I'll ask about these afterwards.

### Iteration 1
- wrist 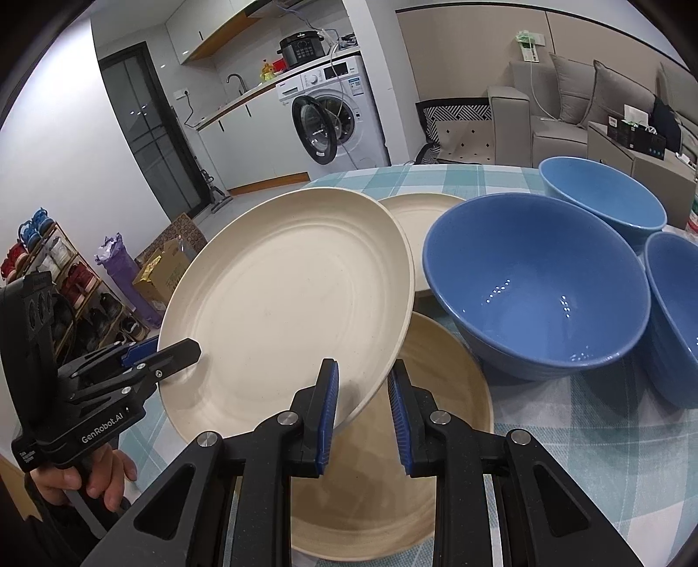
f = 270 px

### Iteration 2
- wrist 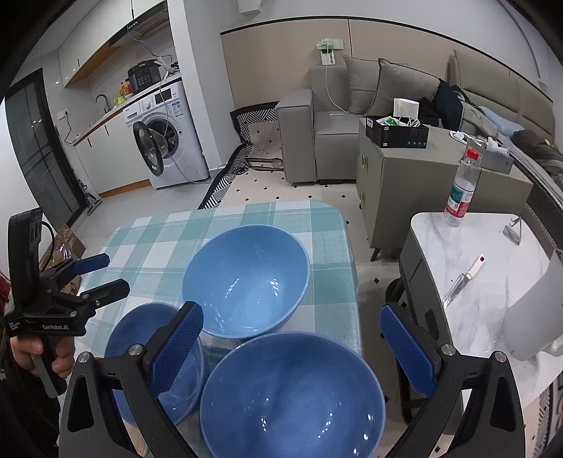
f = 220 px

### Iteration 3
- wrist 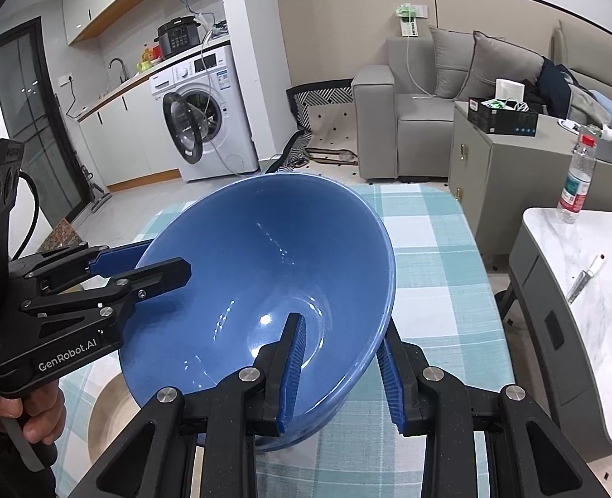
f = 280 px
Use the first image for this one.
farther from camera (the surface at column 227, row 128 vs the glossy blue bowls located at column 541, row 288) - the surface at column 227, row 128
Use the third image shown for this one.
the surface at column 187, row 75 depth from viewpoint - 130.0 centimeters
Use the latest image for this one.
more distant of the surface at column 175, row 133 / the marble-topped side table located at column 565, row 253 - the surface at column 175, row 133
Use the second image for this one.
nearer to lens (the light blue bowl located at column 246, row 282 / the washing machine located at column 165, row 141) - the light blue bowl
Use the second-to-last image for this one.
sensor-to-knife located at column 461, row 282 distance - 37.2 centimeters
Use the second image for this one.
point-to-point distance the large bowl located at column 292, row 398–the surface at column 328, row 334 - 10.2 centimeters
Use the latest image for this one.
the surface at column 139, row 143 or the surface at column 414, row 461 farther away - the surface at column 139, row 143
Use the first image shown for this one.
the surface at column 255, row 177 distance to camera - 212.0 centimeters
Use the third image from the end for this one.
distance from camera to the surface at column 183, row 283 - 19.1 centimeters
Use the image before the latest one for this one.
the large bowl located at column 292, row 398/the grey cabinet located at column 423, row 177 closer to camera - the large bowl
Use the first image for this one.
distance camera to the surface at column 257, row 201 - 201.3 centimeters
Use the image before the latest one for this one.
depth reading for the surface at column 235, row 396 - 18.4 centimeters
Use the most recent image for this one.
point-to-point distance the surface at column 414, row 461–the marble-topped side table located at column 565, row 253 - 53.2 centimeters
